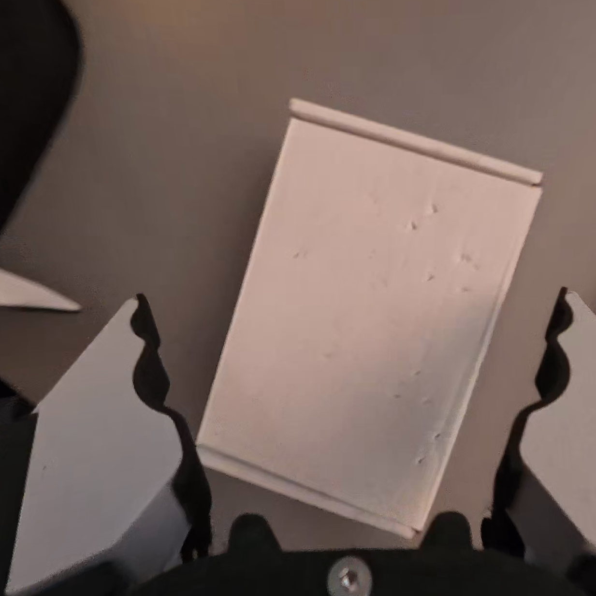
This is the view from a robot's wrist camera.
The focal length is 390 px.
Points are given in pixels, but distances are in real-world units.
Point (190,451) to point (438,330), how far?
around 0.107 m
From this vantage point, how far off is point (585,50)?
around 0.176 m
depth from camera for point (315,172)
around 0.162 m
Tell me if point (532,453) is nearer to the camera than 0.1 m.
yep
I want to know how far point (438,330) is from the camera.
around 0.149 m
